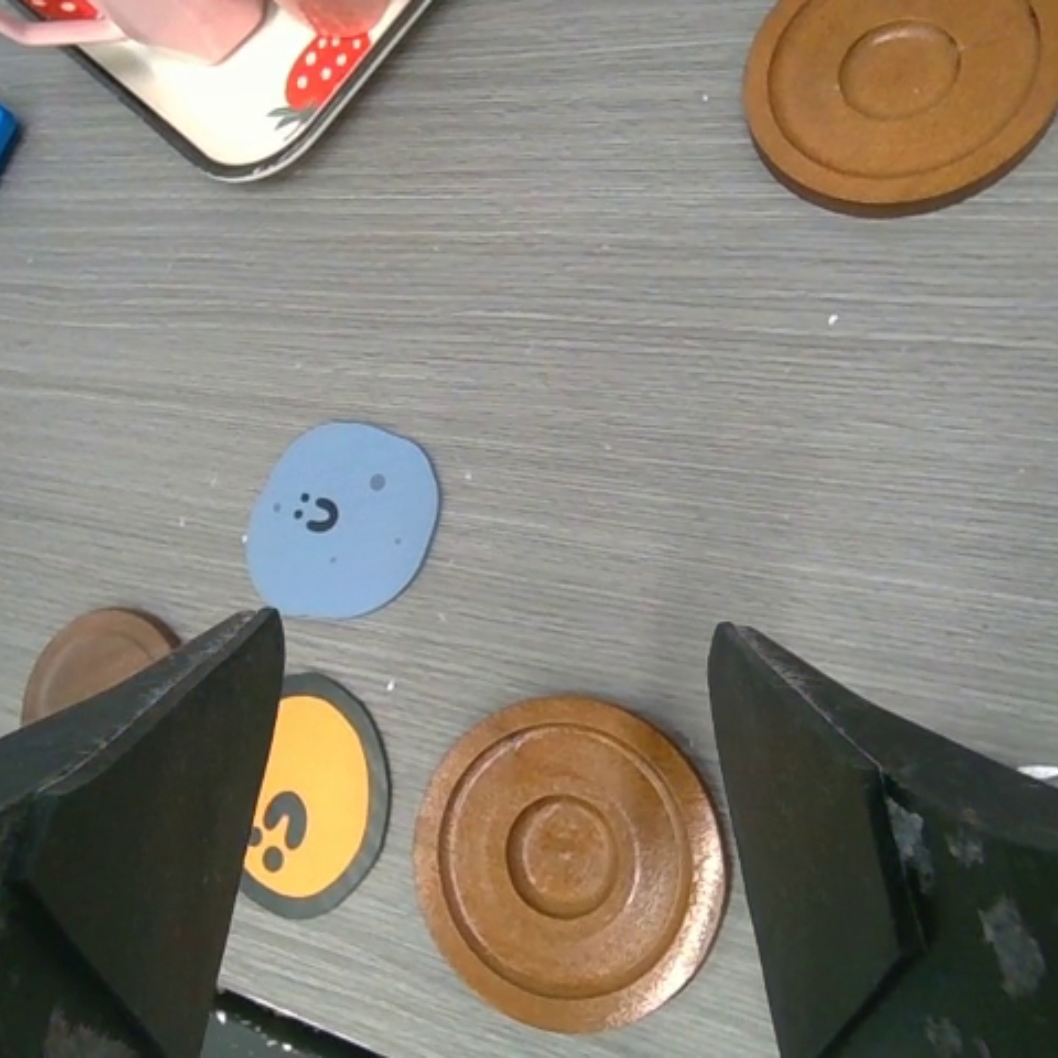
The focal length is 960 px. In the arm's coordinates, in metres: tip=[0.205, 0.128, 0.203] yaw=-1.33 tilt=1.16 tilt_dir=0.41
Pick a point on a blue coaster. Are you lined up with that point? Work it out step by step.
Blue coaster: pixel (340, 527)
Where the gripper would land if lowered straight down: (702, 709)
Gap right in the image ≈ -0.142 m
Gap up in the image ≈ 0.075 m
Image right, in the arm's axes = (cos(yaw), sin(yaw)) = (cos(-1.33), sin(-1.33)) = (0.238, -0.971)
Image up, in the arm's axes = (-sin(yaw), cos(yaw)) = (0.971, 0.238)
Move = gap right · image right + gap up · image up = -0.142 · (0.238, -0.971) + 0.075 · (0.971, 0.238) = (0.039, 0.156) m
New position = tip + move = (0.205, 0.128) + (0.039, 0.156) = (0.244, 0.284) m
Distance to move = √(0.039² + 0.156²) = 0.161 m
Lined up (within 0.02 m)? 0.161 ≥ 0.02, so no
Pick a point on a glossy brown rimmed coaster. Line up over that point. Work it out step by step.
Glossy brown rimmed coaster: pixel (907, 89)
Where the gripper would land if lowered straight down: (702, 709)
Gap right in the image ≈ 0.085 m
Gap up in the image ≈ 0.216 m
Image right, in the arm's axes = (cos(yaw), sin(yaw)) = (cos(-1.33), sin(-1.33)) = (0.238, -0.971)
Image up, in the arm's axes = (-sin(yaw), cos(yaw)) = (0.971, 0.238)
Move = gap right · image right + gap up · image up = 0.085 · (0.238, -0.971) + 0.216 · (0.971, 0.238) = (0.230, -0.031) m
New position = tip + move = (0.205, 0.128) + (0.230, -0.031) = (0.435, 0.097) m
Distance to move = √(0.230² + (-0.031)²) = 0.232 m
Lined up before moving (within 0.02 m)? 0.232 ≥ 0.02, so no
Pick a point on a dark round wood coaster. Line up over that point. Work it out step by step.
Dark round wood coaster: pixel (113, 640)
Where the gripper would land if lowered straight down: (702, 709)
Gap right in the image ≈ -0.250 m
Gap up in the image ≈ 0.034 m
Image right, in the arm's axes = (cos(yaw), sin(yaw)) = (cos(-1.33), sin(-1.33)) = (0.238, -0.971)
Image up, in the arm's axes = (-sin(yaw), cos(yaw)) = (0.971, 0.238)
Move = gap right · image right + gap up · image up = -0.250 · (0.238, -0.971) + 0.034 · (0.971, 0.238) = (-0.026, 0.251) m
New position = tip + move = (0.205, 0.128) + (-0.026, 0.251) = (0.179, 0.379) m
Distance to move = √((-0.026)² + 0.251²) = 0.252 m
Lined up before moving (within 0.02 m)? 0.252 ≥ 0.02, so no
